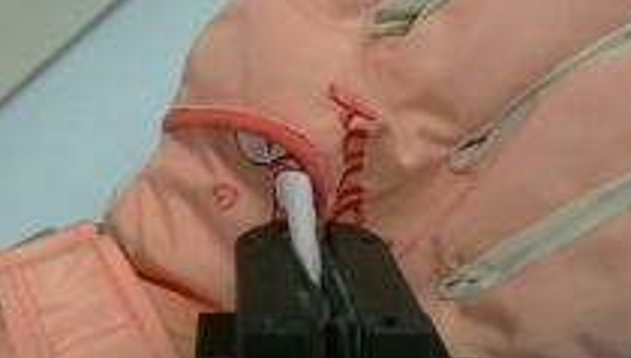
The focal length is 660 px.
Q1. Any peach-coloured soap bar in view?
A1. no

Q2. Give the pixel coordinates of a pink glove. Don't guess: give missing if it isn't shown.
A2. [452, 136]

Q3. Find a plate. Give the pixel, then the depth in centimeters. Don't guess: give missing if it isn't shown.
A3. missing

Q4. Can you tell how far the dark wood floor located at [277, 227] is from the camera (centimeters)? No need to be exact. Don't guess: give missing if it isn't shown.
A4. missing

Q5. Is the surface at [488, 100] in excess of 17 cm from the lens?
A5. no

